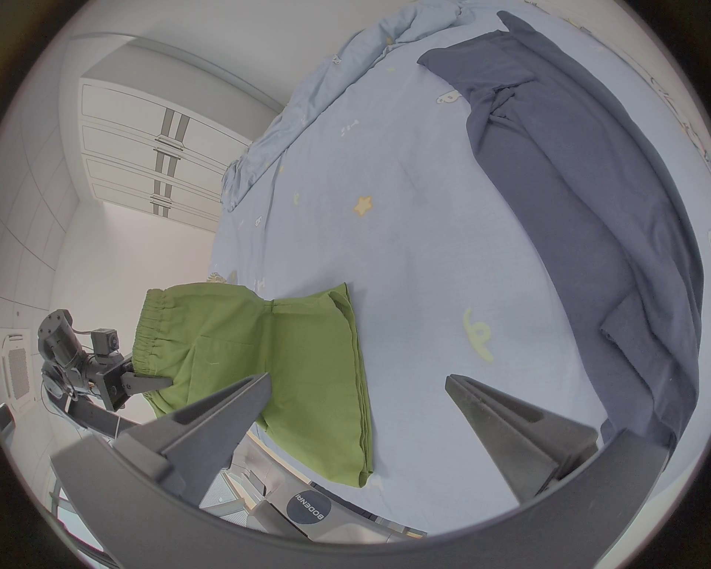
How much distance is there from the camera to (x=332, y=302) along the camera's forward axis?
25.3cm

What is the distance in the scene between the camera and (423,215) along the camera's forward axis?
0.211m

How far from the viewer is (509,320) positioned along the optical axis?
0.138m

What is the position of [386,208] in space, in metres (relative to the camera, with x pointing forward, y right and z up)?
(0.248, 0.043, 0.104)

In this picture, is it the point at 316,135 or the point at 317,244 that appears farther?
the point at 316,135

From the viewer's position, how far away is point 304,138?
49.5 cm

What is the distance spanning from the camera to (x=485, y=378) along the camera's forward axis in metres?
0.140

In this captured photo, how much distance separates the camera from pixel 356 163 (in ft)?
1.012

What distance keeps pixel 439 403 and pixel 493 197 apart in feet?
0.706

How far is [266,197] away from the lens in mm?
576

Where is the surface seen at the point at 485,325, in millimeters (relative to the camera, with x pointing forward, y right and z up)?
(151, 118, -37)

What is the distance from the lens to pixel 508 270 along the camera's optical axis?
0.145m

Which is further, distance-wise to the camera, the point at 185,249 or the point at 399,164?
the point at 185,249

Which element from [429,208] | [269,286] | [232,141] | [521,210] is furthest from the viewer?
[232,141]

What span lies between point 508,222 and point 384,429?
25.8 centimetres

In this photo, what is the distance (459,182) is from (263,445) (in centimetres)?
64.5

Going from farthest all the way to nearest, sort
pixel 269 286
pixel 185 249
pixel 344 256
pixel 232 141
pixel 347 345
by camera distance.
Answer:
pixel 185 249
pixel 232 141
pixel 269 286
pixel 344 256
pixel 347 345

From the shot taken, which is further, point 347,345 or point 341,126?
point 341,126

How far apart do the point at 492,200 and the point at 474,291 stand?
9.7 centimetres

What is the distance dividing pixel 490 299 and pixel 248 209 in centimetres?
84.1

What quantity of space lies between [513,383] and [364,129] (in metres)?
0.451

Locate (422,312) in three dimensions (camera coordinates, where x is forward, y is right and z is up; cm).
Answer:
(19.3, 7.1, -3.0)

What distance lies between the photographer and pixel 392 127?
0.884 feet
